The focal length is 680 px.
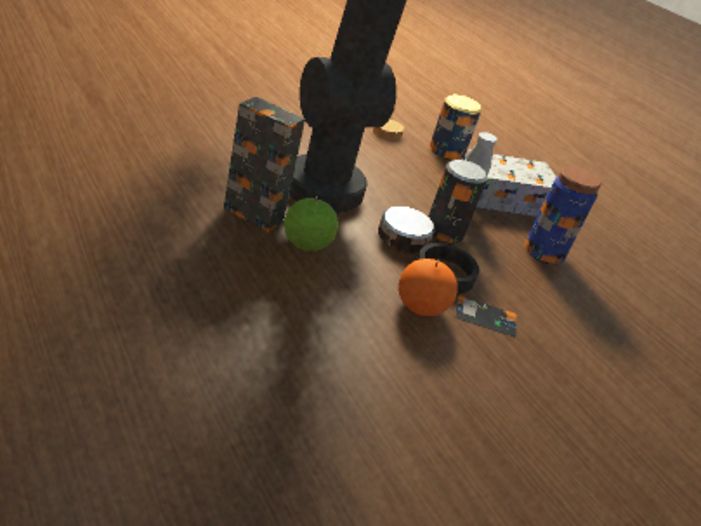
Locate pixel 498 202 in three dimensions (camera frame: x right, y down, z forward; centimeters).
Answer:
(26.3, -10.9, 123.0)

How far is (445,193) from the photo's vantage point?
1.07 metres

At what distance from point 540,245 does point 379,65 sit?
391 millimetres

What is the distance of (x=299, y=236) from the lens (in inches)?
38.06

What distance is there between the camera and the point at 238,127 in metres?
0.96

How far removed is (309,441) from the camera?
2.404ft

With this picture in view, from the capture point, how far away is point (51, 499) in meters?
0.61

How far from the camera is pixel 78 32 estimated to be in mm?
1459

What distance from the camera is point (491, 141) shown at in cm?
111.9

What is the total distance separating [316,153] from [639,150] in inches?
36.43

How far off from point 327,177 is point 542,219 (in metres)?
0.35

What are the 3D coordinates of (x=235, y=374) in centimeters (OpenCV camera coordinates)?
(-13.2, 12.7, 78.3)

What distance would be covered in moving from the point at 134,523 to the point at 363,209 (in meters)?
0.65

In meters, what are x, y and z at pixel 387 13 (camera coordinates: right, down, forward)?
(0.051, -0.342, 0.929)

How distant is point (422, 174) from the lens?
50.70 inches

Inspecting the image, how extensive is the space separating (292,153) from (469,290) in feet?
1.08

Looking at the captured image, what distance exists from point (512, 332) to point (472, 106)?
53.0 cm

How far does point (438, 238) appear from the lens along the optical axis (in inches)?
43.58
